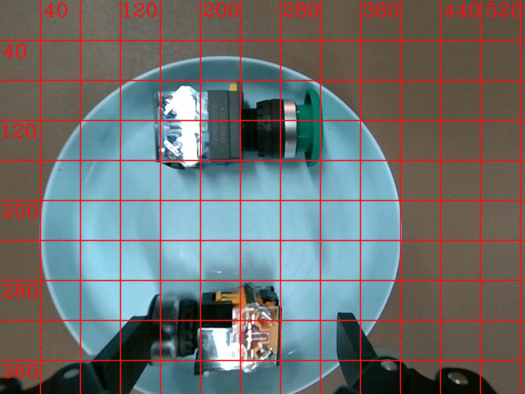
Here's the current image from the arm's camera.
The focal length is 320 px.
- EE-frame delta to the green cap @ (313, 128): right by 0.033 metres / up by 0.097 metres / back by 0.008 metres
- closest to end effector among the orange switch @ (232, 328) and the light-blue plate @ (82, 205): the orange switch
